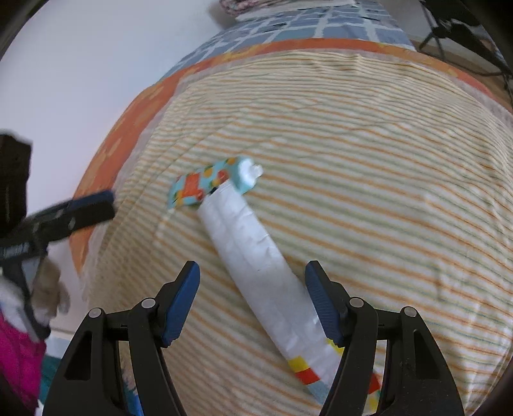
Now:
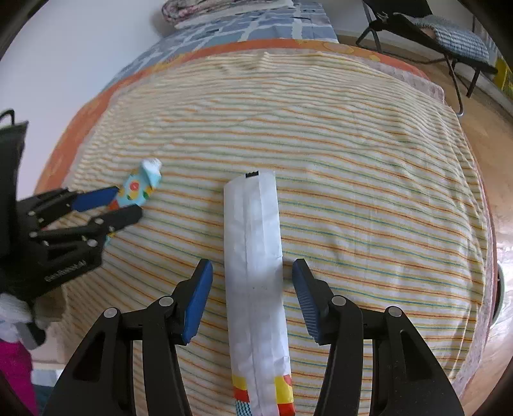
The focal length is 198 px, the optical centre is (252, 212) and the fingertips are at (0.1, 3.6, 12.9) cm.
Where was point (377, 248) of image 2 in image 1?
[467, 286]
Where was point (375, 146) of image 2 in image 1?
[473, 180]
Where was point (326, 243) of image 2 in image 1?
[433, 278]
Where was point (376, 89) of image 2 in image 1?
[465, 112]
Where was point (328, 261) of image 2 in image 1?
[431, 297]
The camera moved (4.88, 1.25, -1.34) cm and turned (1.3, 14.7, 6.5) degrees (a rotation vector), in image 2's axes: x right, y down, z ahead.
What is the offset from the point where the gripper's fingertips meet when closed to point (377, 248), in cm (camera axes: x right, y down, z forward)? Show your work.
In image 1: (467, 286)
Lens distortion: too large to triangulate
Depth by eye ≈ 11.3 cm
Right of the camera ≈ 8.5 cm
Down from the camera ≈ 2.5 cm
From the fingertips = (right, down, depth) - fingertips = (8.5, 2.5, 11.3) - (0.1, 3.6, 12.9) = (8.4, -1.1, -1.6) cm
Would closing now pinch that exact spot? no
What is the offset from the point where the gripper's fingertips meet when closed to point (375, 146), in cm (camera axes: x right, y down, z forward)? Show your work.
In image 1: (473, 180)
Lens distortion: too large to triangulate
Depth by eye ≈ 14.0 cm
Right of the camera ≈ 10.7 cm
Down from the camera ≈ -5.7 cm
From the fingertips = (right, down, depth) - fingertips = (10.7, -5.7, 14.0) - (0.1, 3.6, 12.9) = (10.6, -9.3, 1.1) cm
Would closing now pinch that exact spot? no
